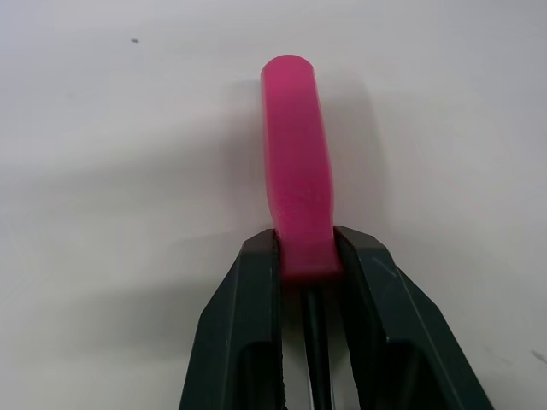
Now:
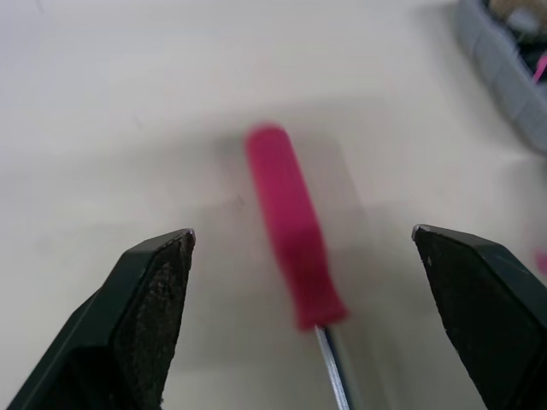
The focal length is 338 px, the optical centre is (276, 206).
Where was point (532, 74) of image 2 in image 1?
out of view
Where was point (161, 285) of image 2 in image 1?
on the gripper
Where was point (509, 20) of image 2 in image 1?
out of view
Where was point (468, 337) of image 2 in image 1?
on the gripper
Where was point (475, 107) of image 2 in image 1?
out of view
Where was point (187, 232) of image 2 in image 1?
on the gripper
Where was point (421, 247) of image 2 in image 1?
on the gripper
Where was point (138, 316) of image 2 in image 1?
on the gripper
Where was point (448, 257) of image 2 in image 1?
on the gripper
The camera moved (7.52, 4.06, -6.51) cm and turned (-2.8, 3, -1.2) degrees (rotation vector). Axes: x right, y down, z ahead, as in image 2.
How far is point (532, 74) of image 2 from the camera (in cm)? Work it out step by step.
In image 1: out of view, so can't triangulate
Estimated depth ≈ 16.0 cm
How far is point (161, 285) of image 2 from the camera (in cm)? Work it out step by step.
In image 1: it moves with the camera, so can't triangulate
Estimated depth ≈ 7.4 cm
